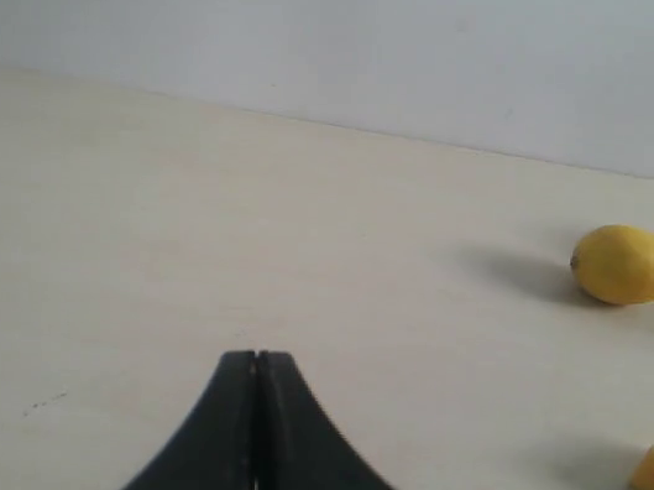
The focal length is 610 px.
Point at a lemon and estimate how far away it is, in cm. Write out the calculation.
Pixel: (615, 262)
Opposite edges: (611, 225), (611, 305)
Size in the image = 305 - 225 = 80 px
Actual size ~ 5.8 cm
Distance from the camera = focal length * actual size / size in the image = 610 * 5.8 / 80 = 44.2 cm
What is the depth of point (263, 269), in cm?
44.2
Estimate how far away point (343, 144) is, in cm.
63.8
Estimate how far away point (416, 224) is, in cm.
52.3
